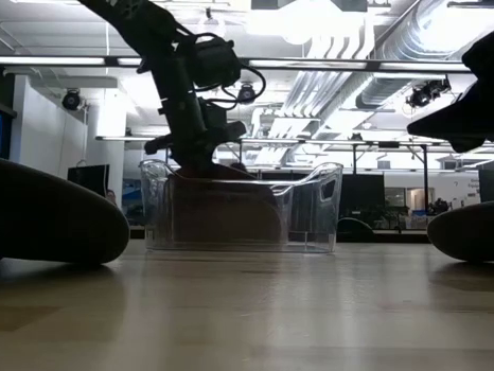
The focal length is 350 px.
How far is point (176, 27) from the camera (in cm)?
50.2
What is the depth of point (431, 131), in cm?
38.9
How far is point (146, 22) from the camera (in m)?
0.489
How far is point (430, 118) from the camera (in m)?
0.390
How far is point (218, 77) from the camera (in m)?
0.547
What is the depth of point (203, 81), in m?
0.552
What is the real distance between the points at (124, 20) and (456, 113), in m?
0.439
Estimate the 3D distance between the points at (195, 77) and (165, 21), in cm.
9.0
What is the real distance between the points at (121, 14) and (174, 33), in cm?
7.7
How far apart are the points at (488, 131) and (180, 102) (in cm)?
37.9
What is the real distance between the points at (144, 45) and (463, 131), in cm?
42.8
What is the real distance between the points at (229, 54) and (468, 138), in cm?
34.2
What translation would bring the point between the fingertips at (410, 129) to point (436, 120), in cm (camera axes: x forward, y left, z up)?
-1.5, -2.0, 0.8
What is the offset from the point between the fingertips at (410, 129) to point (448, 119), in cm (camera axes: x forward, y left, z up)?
-2.1, -3.1, 0.8
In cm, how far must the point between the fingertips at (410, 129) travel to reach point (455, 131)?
4.4
